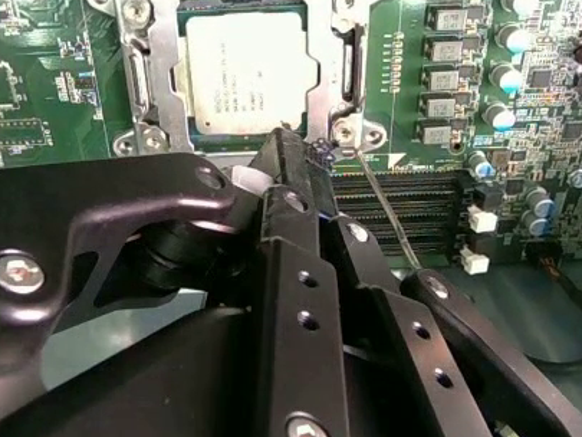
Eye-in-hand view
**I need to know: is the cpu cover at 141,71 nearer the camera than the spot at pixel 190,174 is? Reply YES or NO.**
NO

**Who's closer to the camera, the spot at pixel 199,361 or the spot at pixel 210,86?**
spot at pixel 199,361

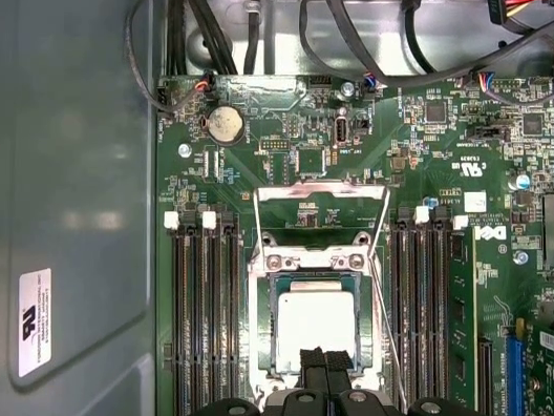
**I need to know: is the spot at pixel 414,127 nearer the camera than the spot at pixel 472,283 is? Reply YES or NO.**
NO

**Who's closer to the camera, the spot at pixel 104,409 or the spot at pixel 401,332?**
spot at pixel 104,409

